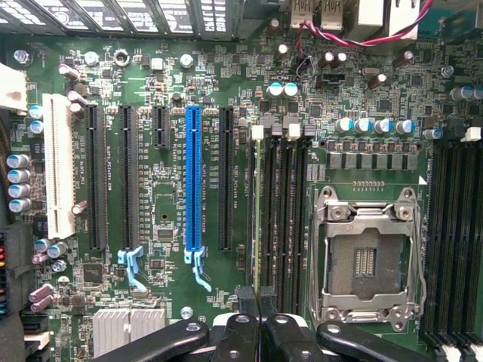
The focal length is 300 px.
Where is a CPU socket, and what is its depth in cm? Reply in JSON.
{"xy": [367, 258], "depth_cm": 20.3}
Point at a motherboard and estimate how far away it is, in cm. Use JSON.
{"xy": [186, 173], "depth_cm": 18.5}
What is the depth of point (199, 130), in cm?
18.3
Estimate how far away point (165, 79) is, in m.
0.19
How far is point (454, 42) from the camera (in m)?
0.20
